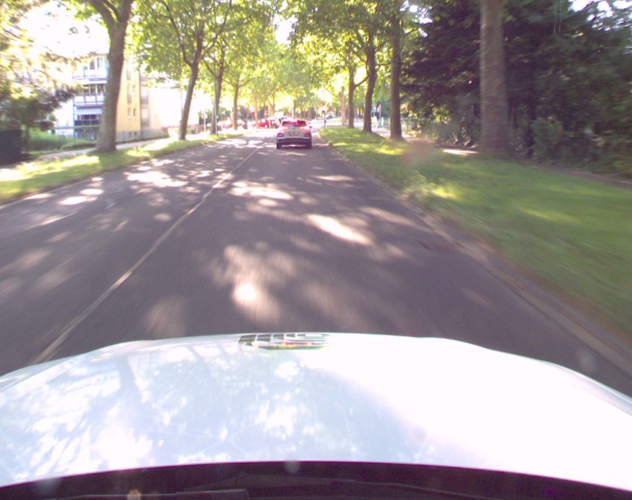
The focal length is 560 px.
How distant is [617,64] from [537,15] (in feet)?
12.6

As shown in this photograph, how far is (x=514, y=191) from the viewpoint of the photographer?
9678mm

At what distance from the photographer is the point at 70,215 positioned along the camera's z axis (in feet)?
29.2

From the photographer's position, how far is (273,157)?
21.3m

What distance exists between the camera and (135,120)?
63.5m

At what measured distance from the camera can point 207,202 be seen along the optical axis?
10.2m

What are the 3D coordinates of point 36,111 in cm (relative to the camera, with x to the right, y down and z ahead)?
(-1493, -711, 2809)

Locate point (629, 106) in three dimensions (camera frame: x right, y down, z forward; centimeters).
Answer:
(1163, -533, 2124)

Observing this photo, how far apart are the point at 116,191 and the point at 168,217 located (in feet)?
11.9

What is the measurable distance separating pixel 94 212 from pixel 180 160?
1144 cm

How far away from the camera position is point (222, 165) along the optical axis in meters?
18.0

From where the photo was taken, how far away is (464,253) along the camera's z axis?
256 inches

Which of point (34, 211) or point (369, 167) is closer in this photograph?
point (34, 211)

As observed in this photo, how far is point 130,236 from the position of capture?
23.8 ft

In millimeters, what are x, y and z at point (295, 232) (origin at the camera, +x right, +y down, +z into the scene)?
(-308, -241, 7533)

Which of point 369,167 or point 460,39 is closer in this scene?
point 369,167

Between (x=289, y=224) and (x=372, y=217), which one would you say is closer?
(x=289, y=224)

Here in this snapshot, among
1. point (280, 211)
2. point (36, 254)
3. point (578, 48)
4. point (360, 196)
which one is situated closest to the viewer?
point (36, 254)

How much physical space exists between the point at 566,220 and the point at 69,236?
625 cm

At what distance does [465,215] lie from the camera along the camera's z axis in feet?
25.5

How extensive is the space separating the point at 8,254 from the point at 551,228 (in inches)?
247

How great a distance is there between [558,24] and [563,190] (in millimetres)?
17860

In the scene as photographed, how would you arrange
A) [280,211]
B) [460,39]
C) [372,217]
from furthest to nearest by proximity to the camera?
[460,39] > [280,211] > [372,217]
